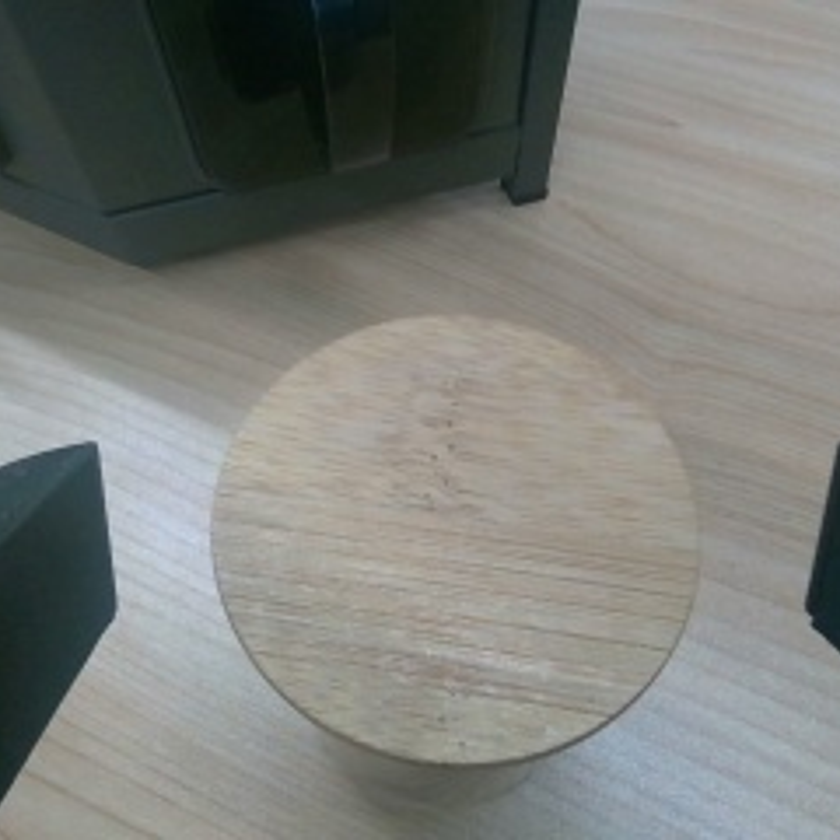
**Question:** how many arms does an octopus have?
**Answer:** eight arms

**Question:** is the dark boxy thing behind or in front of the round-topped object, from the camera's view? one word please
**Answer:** behind

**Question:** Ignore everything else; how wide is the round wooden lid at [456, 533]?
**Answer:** My estimate is 0.062 meters.

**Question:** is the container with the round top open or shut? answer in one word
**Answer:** shut

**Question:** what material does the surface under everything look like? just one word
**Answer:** wood

